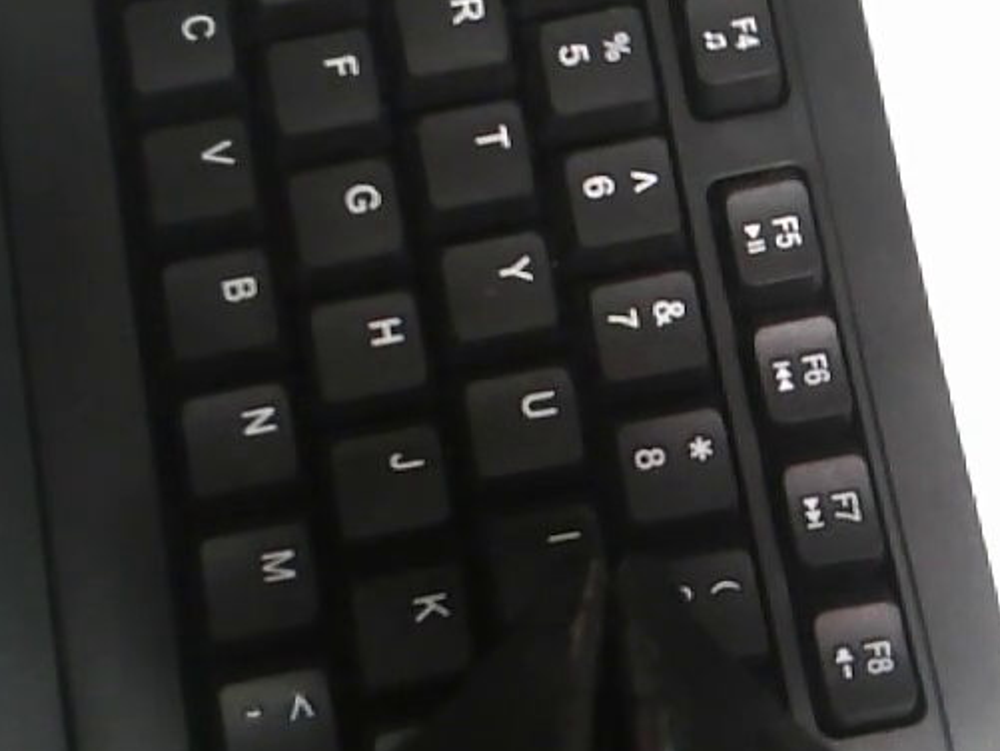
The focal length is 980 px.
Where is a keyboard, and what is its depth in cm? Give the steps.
Position in the image: (468, 298)
Endpoints: (36, 447), (943, 390)
Span in pixels = √((943 − 36)² + (447 − 390)²) = 909 px
True span ≈ 12.3 cm
Depth = focal length × true span / span in pixels = 980 × 12.3 / 909 = 13.3 cm
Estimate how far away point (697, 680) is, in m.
0.085
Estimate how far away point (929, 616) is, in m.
0.129
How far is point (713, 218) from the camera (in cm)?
13.6
